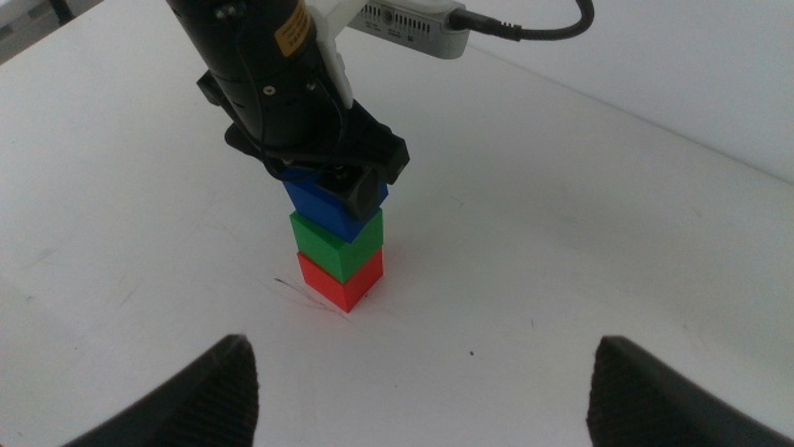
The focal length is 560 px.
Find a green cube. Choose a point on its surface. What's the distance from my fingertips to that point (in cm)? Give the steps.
Where the fingertips would meet: at (428, 372), depth ≈ 11.9 cm
Green cube: at (338, 255), depth ≈ 40.9 cm
Ahead = object depth - fingertip depth = 40.9 - 11.9 = 29.0 cm
Right of the fingertips ≈ -5.0 cm
Down from the fingertips ≈ -0.8 cm
Straight-line distance = √(ahead² + right² + down²) = √(29.0² + (-5.0)² + (-0.8)²) = 29.4 cm
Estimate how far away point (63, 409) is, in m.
0.445
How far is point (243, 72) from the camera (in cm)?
25.9
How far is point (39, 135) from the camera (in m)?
0.604
